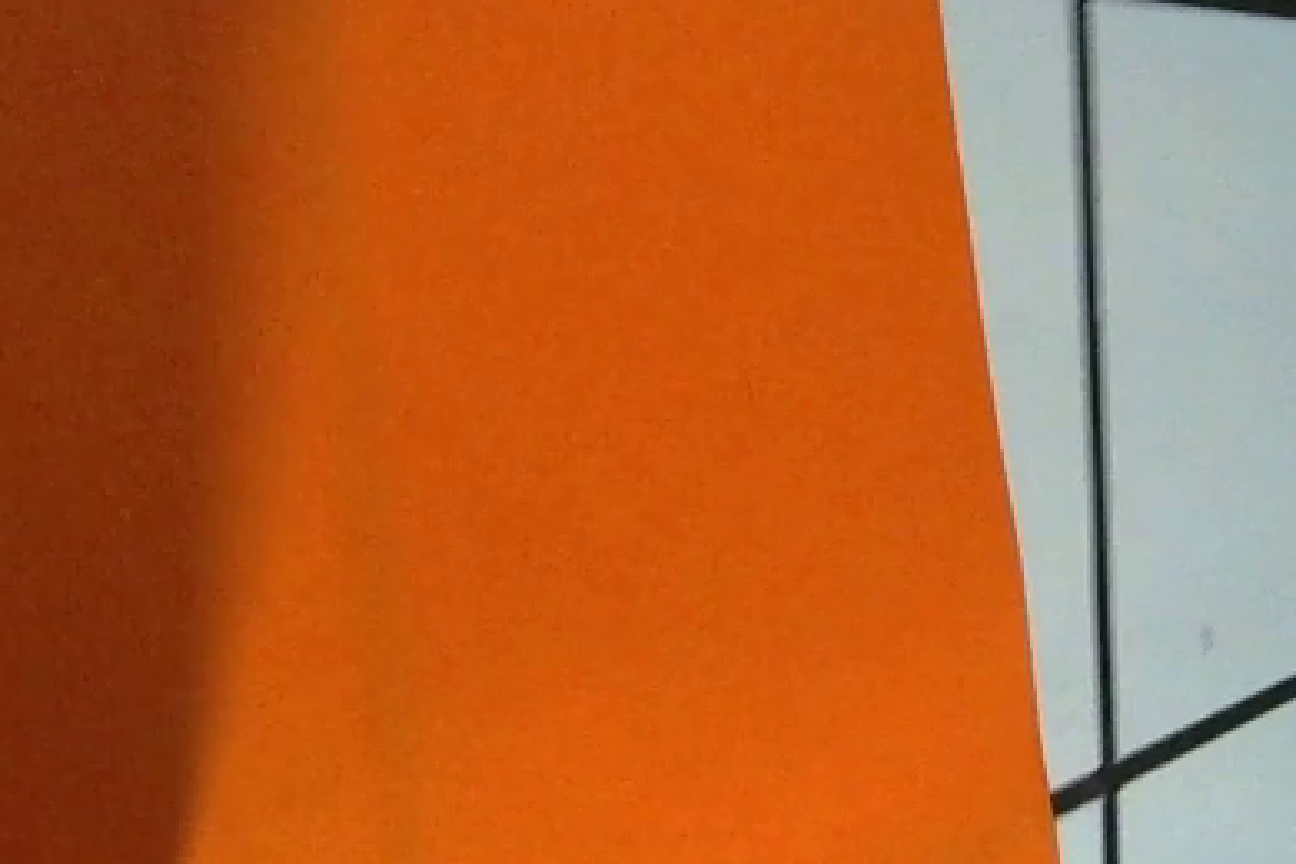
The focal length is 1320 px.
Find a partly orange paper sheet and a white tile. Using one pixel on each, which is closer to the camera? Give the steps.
Partly orange paper sheet: at (317, 456), depth ≈ 10.3 cm
White tile: at (1264, 147), depth ≈ 18.4 cm
Depths: 10.3 < 18.4
Closer to the camera: partly orange paper sheet
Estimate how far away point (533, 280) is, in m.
0.113
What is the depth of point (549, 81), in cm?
11.3
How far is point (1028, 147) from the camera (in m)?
0.152
